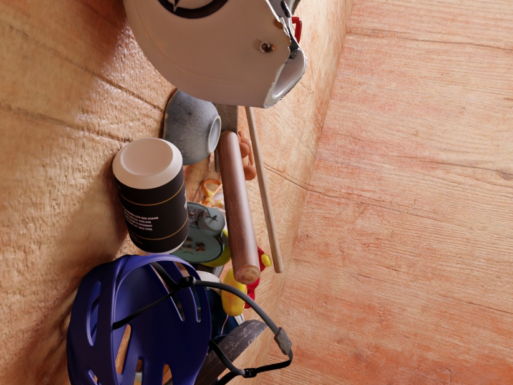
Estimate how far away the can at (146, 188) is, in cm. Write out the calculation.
Edge pixels: (144, 137), (156, 253)
Physical size across the view ≈ 12.6 cm
Size in pixels = √((156 - 144)² + (253 - 137)²) = 117 px
Focal length ≈ 570 px
Distance = focal length × physical size / size in pixels = 570 × 12.6 / 117 = 61.4 cm
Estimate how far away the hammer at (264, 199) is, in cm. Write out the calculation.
Edge pixels: (247, 106), (279, 273)
Physical size across the view ≈ 26.9 cm
Size in pixels = √((279 - 247)² + (273 - 106)²) = 170 px
Distance = focal length × physical size / size in pixels = 570 × 26.9 / 170 = 90.2 cm
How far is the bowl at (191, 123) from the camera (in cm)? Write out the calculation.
Edge pixels: (184, 92), (184, 164)
Physical size across the view ≈ 9.2 cm
Size in pixels = 164 - 92 = 72 px
Distance = focal length × physical size / size in pixels = 570 × 9.2 / 72 = 72.8 cm
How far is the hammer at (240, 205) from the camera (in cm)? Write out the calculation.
Edge pixels: (227, 106), (252, 283)
Physical size across the view ≈ 25.2 cm
Size in pixels = √((252 - 227)² + (283 - 106)²) = 179 px
Distance = focal length × physical size / size in pixels = 570 × 25.2 / 179 = 80.2 cm
